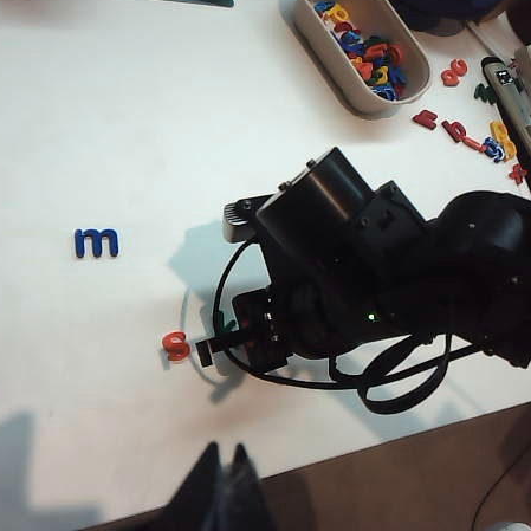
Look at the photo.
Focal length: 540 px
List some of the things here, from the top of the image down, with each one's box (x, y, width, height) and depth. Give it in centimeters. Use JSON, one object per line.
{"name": "red plastic letter", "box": [451, 59, 17, 18], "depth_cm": 71.7}
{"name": "red plastic letter", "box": [352, 63, 21, 19], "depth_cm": 61.2}
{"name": "red plastic letter", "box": [441, 69, 18, 17], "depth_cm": 70.1}
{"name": "red plastic letter", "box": [413, 110, 25, 20], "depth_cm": 65.8}
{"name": "red plastic letter", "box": [441, 121, 26, 22], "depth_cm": 67.0}
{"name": "blue letter m", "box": [75, 229, 43, 29], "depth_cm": 45.0}

